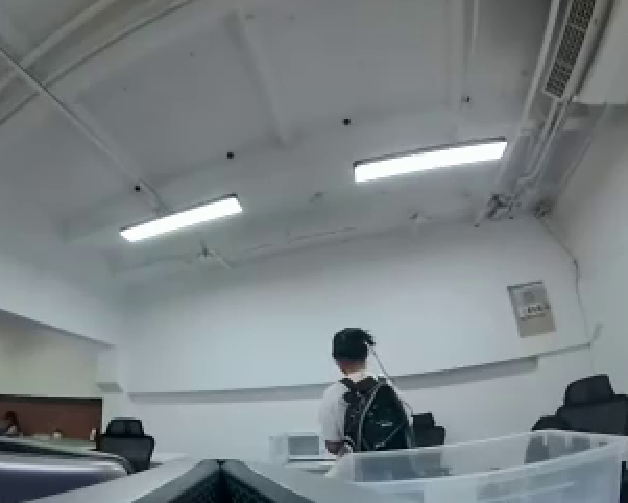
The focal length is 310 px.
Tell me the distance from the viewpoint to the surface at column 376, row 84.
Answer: About 2.547 m.
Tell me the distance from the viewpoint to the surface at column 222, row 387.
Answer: About 3.386 m.
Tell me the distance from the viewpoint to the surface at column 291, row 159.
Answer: About 3.046 m.
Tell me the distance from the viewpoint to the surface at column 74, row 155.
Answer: About 2.386 m.
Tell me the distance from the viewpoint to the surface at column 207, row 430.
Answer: About 3.199 m.
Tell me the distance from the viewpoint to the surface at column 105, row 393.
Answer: About 3.367 m.
